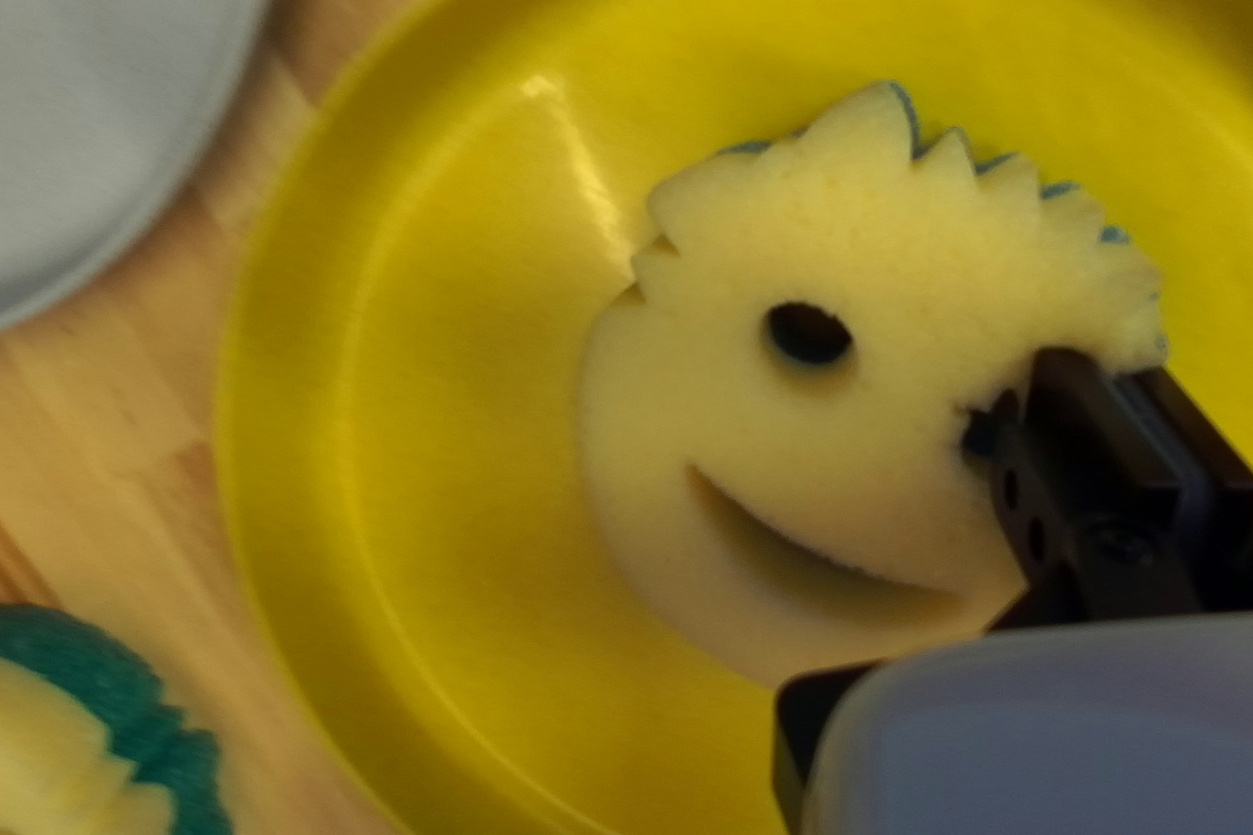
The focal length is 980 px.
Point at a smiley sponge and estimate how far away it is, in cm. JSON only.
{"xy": [869, 267], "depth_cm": 15.4}
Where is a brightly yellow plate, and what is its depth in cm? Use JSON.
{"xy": [1119, 40], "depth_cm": 16.6}
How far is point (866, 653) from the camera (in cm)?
17.9
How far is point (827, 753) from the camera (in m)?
0.078
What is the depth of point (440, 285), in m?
0.205
